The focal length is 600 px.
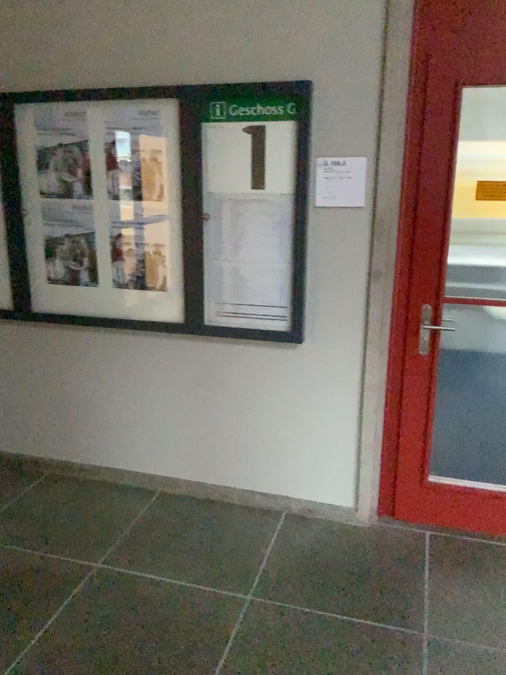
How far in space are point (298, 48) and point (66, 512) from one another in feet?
7.83

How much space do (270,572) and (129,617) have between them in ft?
2.00

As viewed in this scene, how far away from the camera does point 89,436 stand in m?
3.30

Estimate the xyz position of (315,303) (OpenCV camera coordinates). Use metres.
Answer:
(0.29, -0.16, 2.76)

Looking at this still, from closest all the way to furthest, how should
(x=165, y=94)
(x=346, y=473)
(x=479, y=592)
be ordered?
(x=479, y=592) → (x=165, y=94) → (x=346, y=473)

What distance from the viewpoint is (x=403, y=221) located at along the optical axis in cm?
259

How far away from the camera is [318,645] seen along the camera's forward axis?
2.18 m

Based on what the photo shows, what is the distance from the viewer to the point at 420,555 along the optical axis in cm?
269

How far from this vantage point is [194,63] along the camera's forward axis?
2.62 metres

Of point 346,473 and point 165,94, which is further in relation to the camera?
point 346,473

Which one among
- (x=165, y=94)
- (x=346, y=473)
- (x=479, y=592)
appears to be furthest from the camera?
(x=346, y=473)

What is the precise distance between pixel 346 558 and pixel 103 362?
154 centimetres

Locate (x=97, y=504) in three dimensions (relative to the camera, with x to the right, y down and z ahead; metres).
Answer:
(-0.78, 0.84, 3.04)

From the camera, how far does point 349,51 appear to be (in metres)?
2.44

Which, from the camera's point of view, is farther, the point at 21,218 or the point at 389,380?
the point at 21,218

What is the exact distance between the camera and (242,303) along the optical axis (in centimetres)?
285

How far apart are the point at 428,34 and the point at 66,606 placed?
2.67m

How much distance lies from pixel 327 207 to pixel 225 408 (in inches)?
43.5

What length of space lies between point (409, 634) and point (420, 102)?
2.07 m

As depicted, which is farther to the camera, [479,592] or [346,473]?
[346,473]

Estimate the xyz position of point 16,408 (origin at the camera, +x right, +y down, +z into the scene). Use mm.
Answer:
(-1336, 398, 3392)

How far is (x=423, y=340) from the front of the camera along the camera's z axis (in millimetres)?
2712

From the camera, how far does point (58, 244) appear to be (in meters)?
3.04
